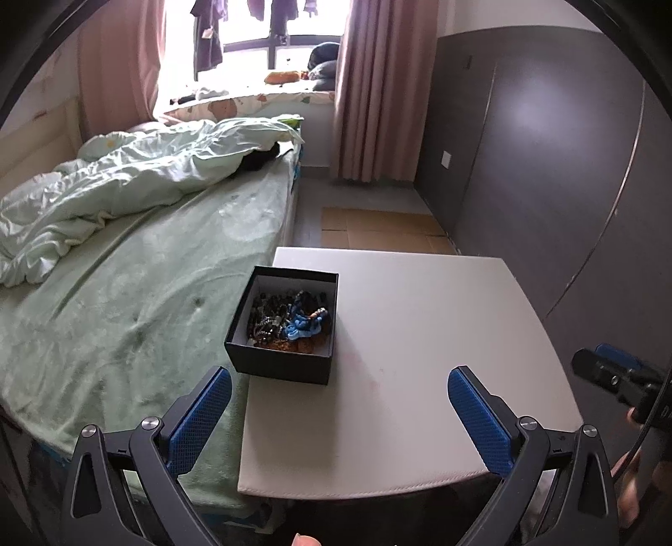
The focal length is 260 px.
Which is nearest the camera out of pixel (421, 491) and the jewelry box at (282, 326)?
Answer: Pixel (421, 491) is nearer.
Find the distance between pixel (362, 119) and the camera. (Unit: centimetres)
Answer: 129 cm or so.
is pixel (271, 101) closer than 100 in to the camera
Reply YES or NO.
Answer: YES.
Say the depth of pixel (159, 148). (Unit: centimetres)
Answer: Estimated at 77 cm.
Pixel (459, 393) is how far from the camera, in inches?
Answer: Roughly 4 in.
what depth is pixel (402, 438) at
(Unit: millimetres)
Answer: The camera is 222 mm from pixel (402, 438).
